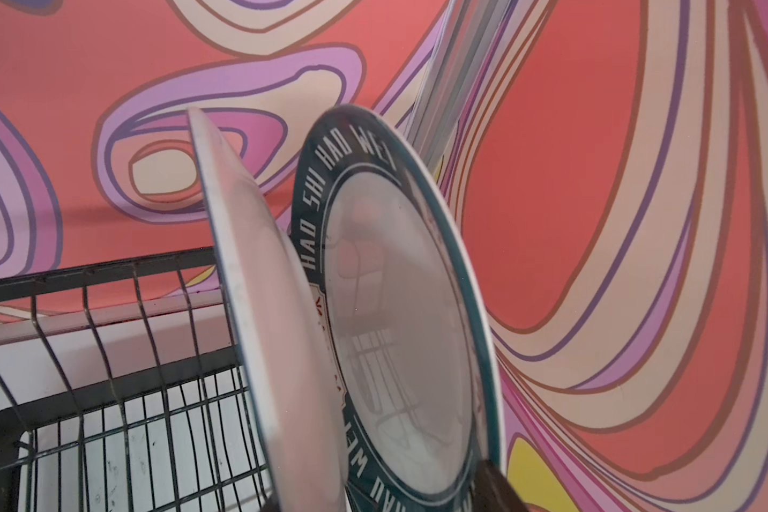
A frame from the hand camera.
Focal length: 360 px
Operator: how far till the fingertips are even with the plate at (415, 499)
No need to be exact.
Robot: Approx. 0.05 meters
Operator: In the camera's picture, would you move the gripper up or down to point at the plate at (415, 499)?
Robot: Down
